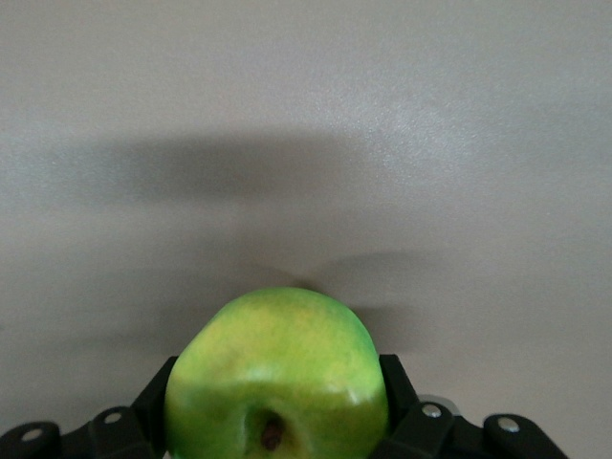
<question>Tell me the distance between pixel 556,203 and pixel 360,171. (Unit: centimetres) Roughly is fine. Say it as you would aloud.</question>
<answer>ten centimetres</answer>
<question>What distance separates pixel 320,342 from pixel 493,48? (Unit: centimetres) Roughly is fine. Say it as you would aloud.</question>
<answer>fifteen centimetres</answer>
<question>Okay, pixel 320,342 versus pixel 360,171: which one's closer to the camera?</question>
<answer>pixel 320,342</answer>
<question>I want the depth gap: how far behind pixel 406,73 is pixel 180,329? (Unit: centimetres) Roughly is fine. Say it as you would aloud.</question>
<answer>three centimetres</answer>
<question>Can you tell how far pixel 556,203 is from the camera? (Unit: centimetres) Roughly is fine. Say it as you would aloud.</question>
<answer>eighteen centimetres</answer>
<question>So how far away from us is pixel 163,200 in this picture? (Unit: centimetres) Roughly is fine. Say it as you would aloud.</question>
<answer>eighteen centimetres</answer>
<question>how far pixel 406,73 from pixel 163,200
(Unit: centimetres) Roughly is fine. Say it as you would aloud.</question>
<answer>thirteen centimetres</answer>
